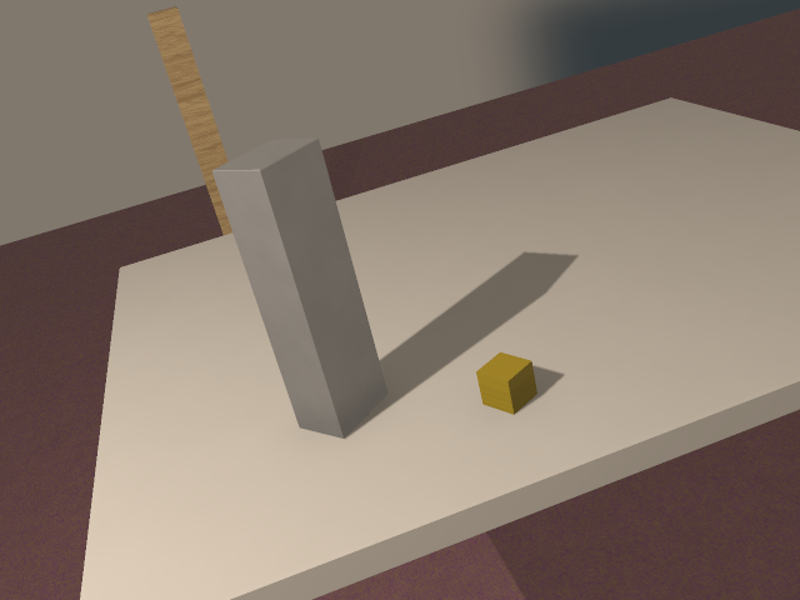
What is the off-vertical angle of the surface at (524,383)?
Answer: 0 degrees
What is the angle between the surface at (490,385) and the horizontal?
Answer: 90 degrees
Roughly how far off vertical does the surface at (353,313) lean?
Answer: 0 degrees
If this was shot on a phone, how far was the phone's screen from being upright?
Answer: 26 degrees
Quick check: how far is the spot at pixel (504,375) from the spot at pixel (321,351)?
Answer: 144 mm
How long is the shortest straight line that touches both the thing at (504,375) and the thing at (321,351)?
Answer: 90 mm
